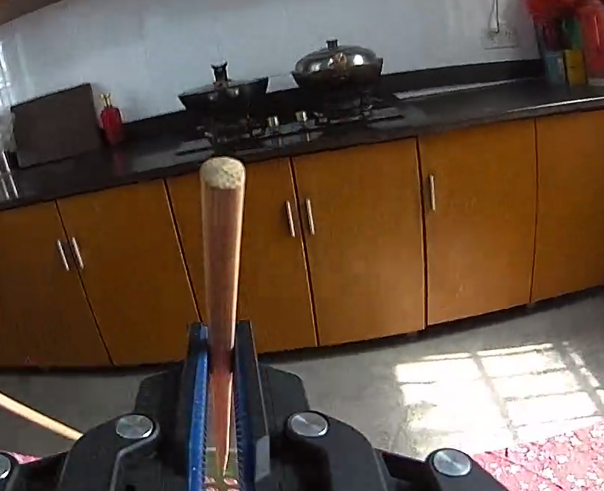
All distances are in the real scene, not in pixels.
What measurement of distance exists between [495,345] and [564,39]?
1251 millimetres

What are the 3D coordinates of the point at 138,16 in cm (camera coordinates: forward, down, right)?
(160.6, -92.8, -63.1)

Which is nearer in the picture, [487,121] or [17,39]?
[487,121]

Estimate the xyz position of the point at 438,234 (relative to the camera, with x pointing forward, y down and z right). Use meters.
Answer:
(1.419, -0.030, 0.435)

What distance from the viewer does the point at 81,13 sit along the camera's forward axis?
1.581 meters

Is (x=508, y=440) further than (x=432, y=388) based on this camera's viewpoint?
No

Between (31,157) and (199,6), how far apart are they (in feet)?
3.193

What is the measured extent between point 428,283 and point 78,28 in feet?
5.532

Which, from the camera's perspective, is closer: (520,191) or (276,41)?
(520,191)

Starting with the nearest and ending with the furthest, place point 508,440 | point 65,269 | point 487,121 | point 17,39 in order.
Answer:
point 508,440 < point 487,121 < point 65,269 < point 17,39

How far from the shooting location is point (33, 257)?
1386 mm

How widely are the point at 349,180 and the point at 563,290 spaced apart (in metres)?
0.957

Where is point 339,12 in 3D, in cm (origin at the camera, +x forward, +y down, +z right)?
(164.5, -90.4, 17.5)

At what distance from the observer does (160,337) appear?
5.033 feet

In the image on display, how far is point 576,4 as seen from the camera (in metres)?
1.390

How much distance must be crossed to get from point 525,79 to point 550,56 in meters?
0.174

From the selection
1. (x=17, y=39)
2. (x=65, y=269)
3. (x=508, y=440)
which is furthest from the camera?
(x=17, y=39)

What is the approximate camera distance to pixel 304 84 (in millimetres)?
1461

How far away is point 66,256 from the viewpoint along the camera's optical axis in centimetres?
138.5

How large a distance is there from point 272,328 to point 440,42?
1300 millimetres

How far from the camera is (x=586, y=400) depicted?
1.148 m

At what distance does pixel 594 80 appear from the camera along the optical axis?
1448 millimetres

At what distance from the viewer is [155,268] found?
4.661 ft
